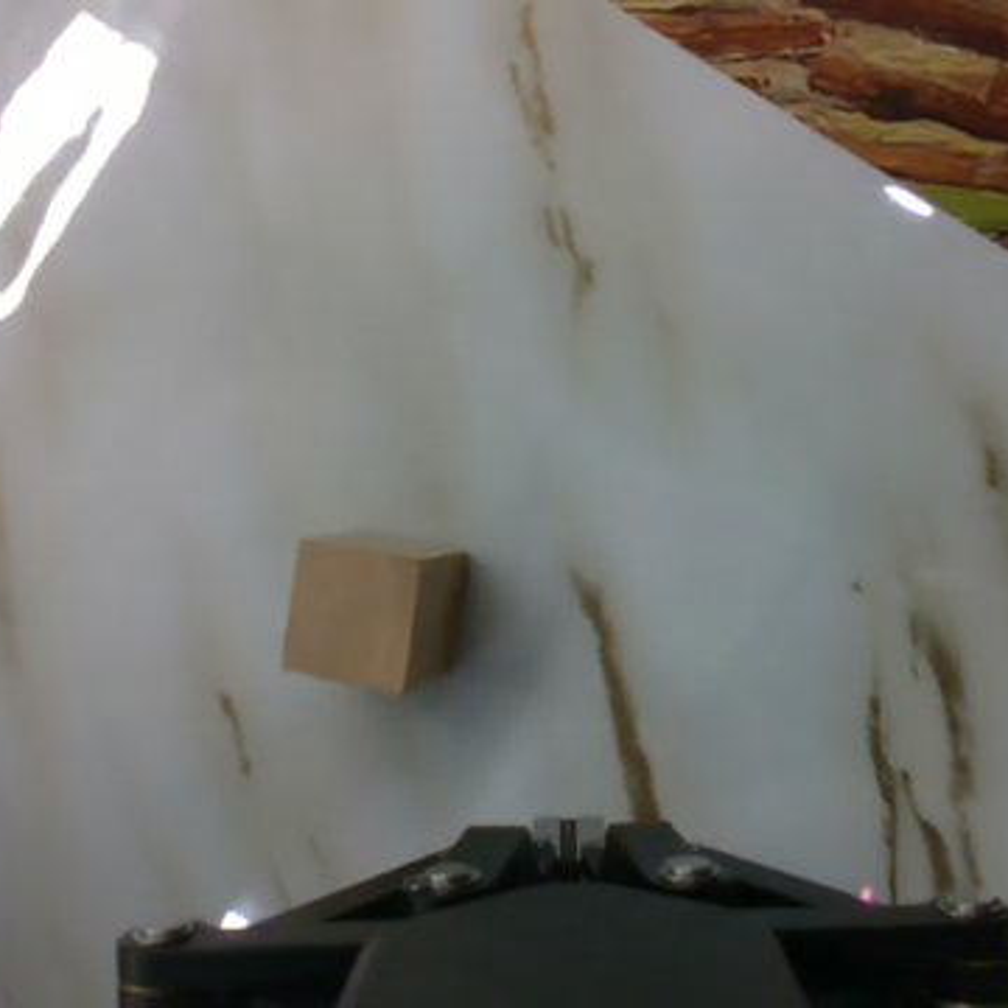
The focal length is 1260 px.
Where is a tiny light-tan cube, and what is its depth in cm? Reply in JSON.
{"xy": [379, 583], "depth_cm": 27.8}
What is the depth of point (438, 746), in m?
0.308
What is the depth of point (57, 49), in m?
0.332
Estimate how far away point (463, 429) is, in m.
0.307
